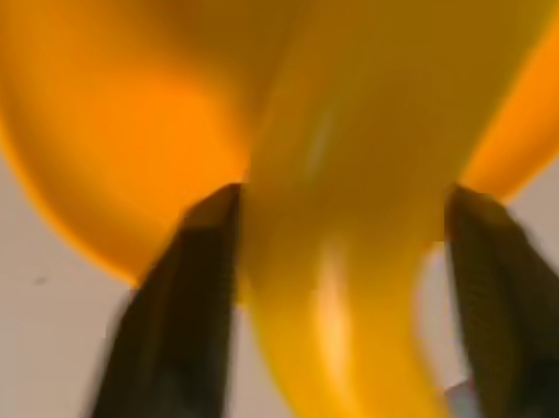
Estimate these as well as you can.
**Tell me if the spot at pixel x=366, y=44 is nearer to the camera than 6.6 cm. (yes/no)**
No

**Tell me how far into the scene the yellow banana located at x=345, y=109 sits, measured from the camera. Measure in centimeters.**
10.2 cm

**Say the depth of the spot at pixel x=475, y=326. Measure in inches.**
4.3 in

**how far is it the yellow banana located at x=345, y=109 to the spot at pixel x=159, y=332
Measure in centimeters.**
4.8 cm

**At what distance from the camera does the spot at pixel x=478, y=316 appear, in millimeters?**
109 mm

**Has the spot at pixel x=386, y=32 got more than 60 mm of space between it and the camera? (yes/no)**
Yes

